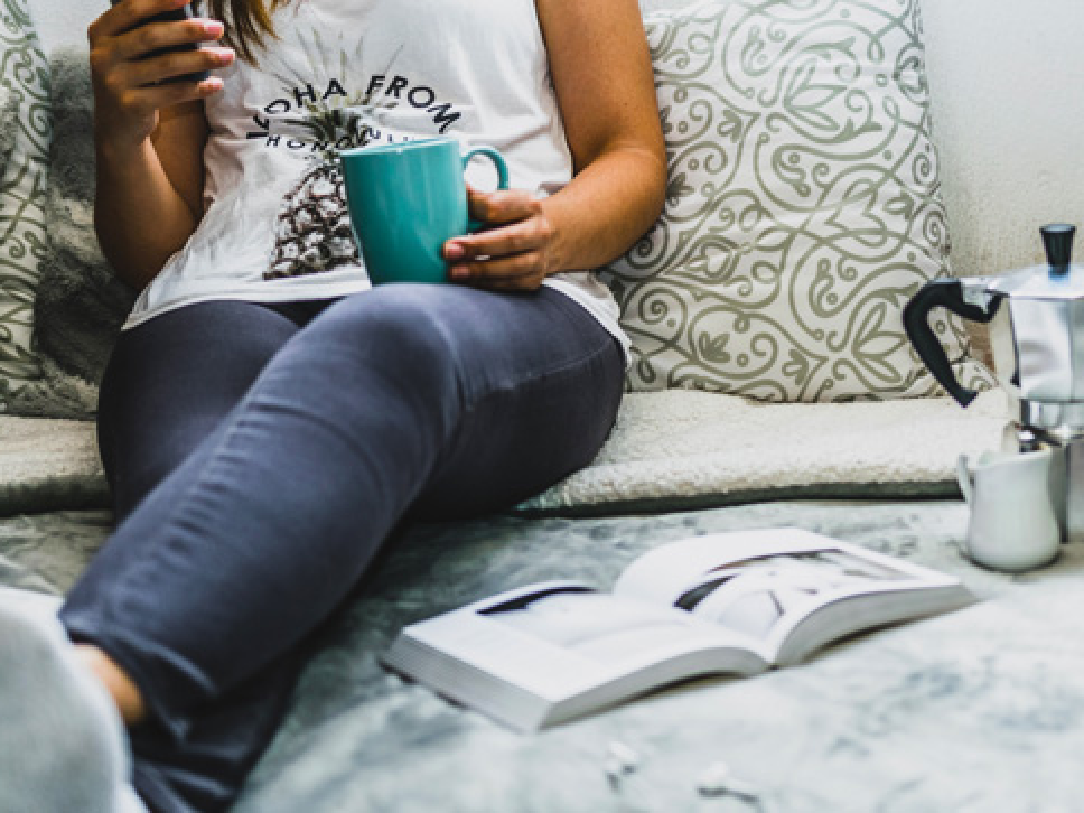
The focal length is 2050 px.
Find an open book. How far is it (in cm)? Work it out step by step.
Position in the image: (666, 623)
Endpoints: (384, 664), (952, 578)
Apparent size = √((952 − 384)² + (664 − 578)²) = 574 px
Real size ≈ 35.2 cm
Distance from the camera = focal length × real size ÷ apparent size = 2050 × 35.2 ÷ 574 = 125.7 cm
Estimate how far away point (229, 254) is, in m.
1.599
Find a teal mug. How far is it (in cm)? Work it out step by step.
Position in the image: (410, 204)
Endpoints: (370, 278), (446, 139)
Apparent size = √((446 − 370)² + (278 − 139)²) = 158 px
Real size ≈ 10.6 cm
Distance from the camera = focal length × real size ÷ apparent size = 2050 × 10.6 ÷ 158 = 137.5 cm
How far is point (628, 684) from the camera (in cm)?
119.7
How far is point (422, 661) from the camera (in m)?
1.256
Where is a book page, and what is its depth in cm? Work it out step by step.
Position in the image: (767, 578)
Endpoints: (619, 578), (950, 578)
Apparent size = 950 − 619 = 331 px
Real size ≈ 21.0 cm
Distance from the camera = focal length × real size ÷ apparent size = 2050 × 21.0 ÷ 331 = 130.1 cm
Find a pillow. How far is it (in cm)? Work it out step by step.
Position in the image: (72, 234)
Endpoints: (68, 50), (86, 381)
Apparent size = √((86 − 68)² + (381 − 50)²) = 331 px
Real size ≈ 31.0 cm
Distance from the camera = focal length × real size ÷ apparent size = 2050 × 31.0 ÷ 331 = 192.0 cm
